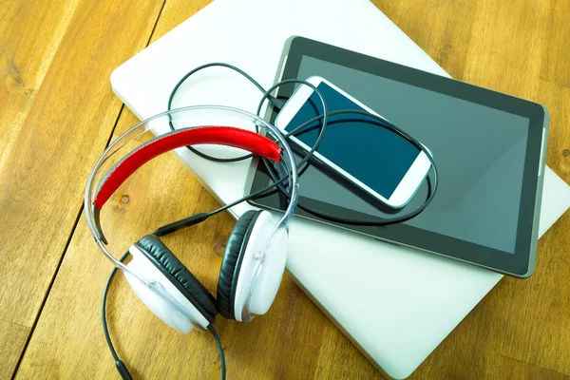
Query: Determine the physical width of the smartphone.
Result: 2.5 inches
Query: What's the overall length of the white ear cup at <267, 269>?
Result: 3.3 inches
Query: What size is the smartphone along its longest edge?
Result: 5.3 inches
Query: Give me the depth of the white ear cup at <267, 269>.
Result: 21.3 inches
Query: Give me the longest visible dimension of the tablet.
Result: 10.2 inches
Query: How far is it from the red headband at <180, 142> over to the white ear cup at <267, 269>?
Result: 5.0 inches
